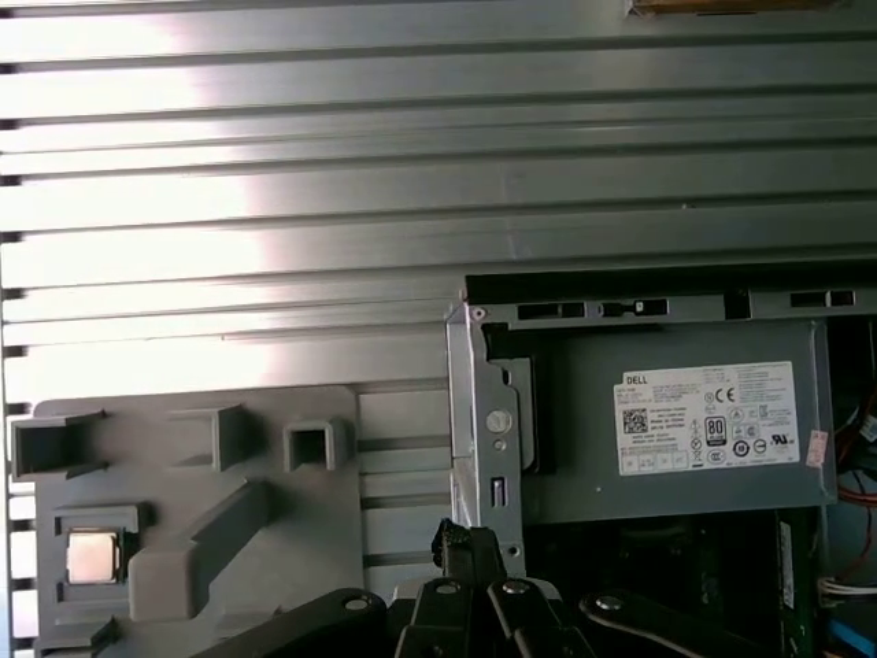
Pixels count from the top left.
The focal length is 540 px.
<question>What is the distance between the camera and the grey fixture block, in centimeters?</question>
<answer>Close to 36.8 cm.</answer>
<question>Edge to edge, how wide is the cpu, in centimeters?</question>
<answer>Just about 3.4 cm.</answer>
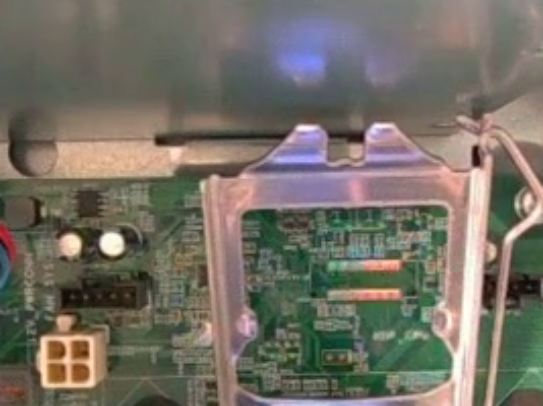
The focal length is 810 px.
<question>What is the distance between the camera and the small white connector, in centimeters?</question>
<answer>Close to 14.8 cm.</answer>
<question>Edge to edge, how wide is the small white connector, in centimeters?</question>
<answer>Just about 1.2 cm.</answer>
